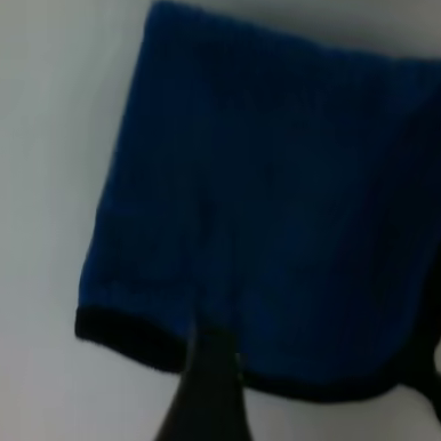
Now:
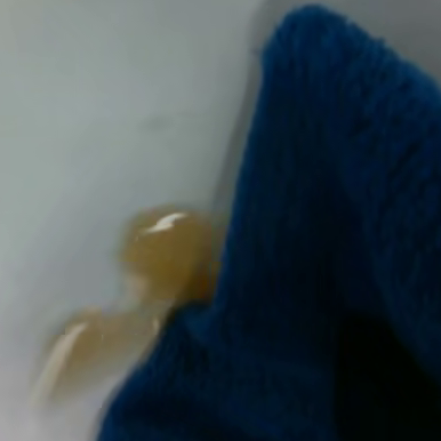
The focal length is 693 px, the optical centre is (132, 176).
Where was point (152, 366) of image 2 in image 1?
on the gripper
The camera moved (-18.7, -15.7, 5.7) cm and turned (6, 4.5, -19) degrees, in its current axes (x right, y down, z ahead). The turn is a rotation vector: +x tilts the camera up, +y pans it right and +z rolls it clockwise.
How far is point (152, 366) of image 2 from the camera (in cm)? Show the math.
In image 1: it moves with the camera, so can't triangulate
Depth: about 11.0 cm
